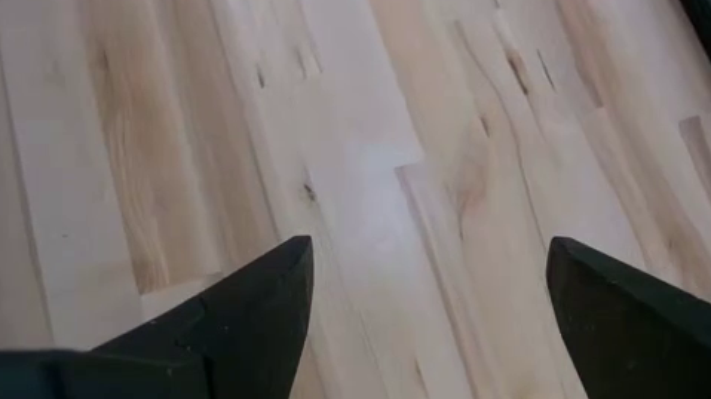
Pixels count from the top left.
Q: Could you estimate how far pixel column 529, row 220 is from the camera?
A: 29.0 centimeters.
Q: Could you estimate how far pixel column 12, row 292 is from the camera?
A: 26.3 centimeters.
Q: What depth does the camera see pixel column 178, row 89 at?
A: 29.3 centimeters.
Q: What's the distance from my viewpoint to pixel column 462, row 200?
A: 29.0 centimeters.
